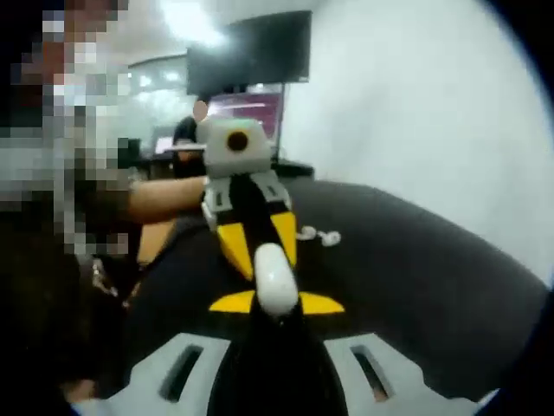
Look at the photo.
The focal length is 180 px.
real distance pixel x=308, y=321 to pixel x=363, y=158 (centimetres) = 91.4
pixel x=278, y=278 depth (from camera) (centimetres) = 9.6
distance camera to pixel x=226, y=333 (centimetres) = 6.2
nearer of pixel x=308, y=321 and pixel x=163, y=128 = pixel x=308, y=321
more remote of pixel x=363, y=158 and pixel x=198, y=260 = pixel x=363, y=158
depth reading for pixel x=173, y=126 (centimetres) = 218.8
